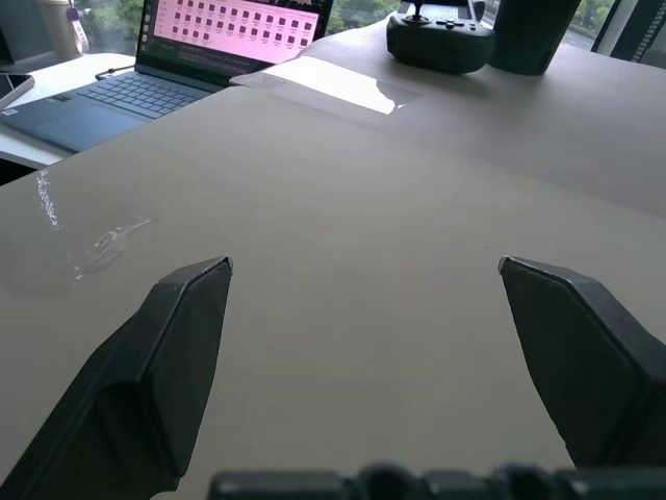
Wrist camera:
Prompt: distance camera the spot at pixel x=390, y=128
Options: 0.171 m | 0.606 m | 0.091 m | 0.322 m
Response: 0.322 m

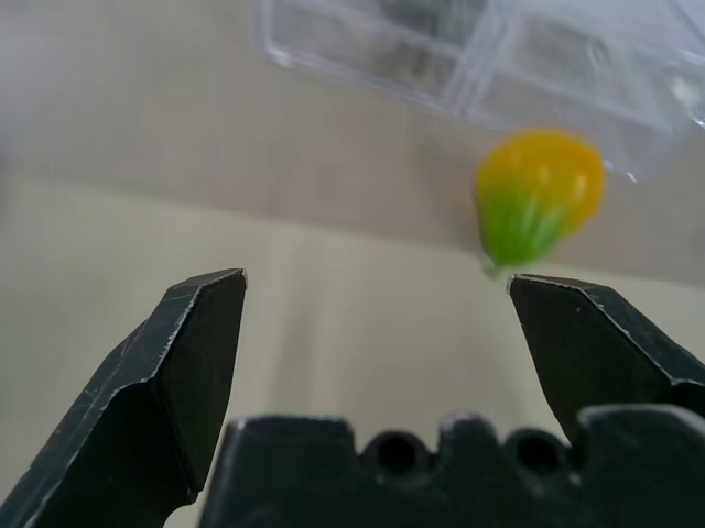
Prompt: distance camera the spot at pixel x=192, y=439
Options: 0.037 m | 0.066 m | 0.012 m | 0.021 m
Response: 0.066 m

